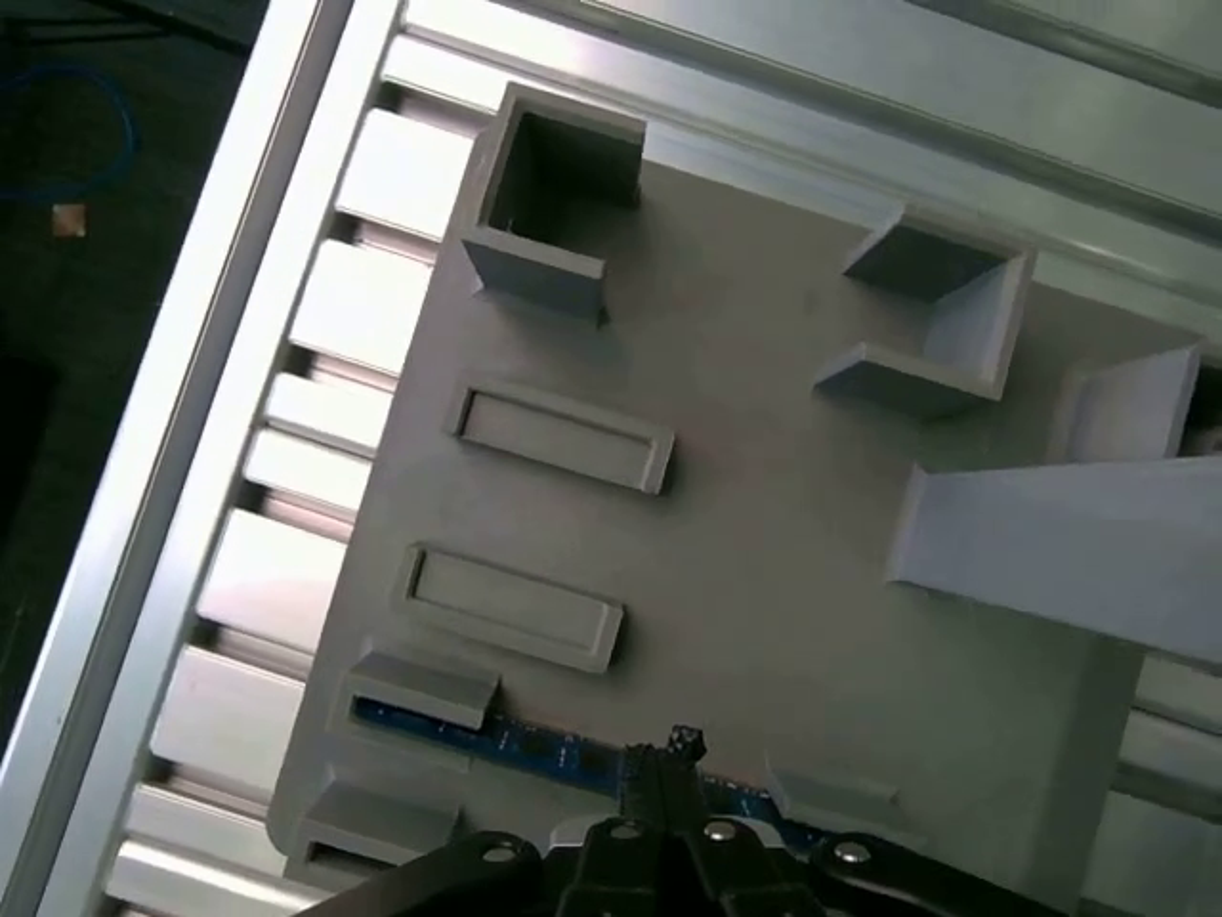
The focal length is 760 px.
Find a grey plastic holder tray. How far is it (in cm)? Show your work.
Position in the image: (655, 524)
Edge pixels: (373, 471), (1130, 697)
Span in pixels = √((1130 − 373)² + (697 − 471)²) = 790 px
Actual span ≈ 21.6 cm
Distance = focal length × actual span ÷ span in pixels = 760 × 21.6 ÷ 790 = 20.8 cm
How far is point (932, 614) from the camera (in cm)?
20.4
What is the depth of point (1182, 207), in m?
0.215
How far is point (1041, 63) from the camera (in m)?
0.215
